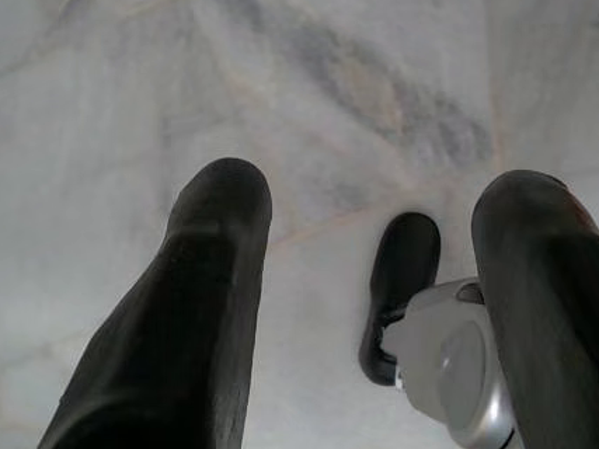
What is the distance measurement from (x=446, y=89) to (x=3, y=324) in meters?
0.58

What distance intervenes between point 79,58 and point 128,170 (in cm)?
14.4

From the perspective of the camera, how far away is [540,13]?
630 mm

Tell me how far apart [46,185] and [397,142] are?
1.346 ft

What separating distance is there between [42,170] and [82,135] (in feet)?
0.20

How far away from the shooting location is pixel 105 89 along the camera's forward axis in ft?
2.18

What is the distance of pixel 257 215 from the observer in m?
0.09

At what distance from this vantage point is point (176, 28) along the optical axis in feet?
2.15

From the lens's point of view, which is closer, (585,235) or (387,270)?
(585,235)

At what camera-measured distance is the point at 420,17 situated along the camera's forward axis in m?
0.64

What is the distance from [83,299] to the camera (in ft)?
2.24

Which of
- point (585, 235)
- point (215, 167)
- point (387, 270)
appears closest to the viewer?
point (585, 235)

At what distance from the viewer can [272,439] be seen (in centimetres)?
67.4

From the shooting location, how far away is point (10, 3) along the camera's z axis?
66.6cm

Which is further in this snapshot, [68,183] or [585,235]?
[68,183]

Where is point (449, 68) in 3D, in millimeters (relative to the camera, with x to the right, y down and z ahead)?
(173, -180, 638)

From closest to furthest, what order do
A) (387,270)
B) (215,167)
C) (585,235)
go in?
(585,235) → (215,167) → (387,270)

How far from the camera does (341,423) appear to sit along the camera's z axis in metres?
0.67

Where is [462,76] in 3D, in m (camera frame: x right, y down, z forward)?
(0.188, -0.171, 0.638)

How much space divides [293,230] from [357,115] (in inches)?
5.93

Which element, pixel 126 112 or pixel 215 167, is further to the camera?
pixel 126 112

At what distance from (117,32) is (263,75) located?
0.585 ft

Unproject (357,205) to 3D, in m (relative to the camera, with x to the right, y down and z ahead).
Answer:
(0.066, -0.022, 0.651)
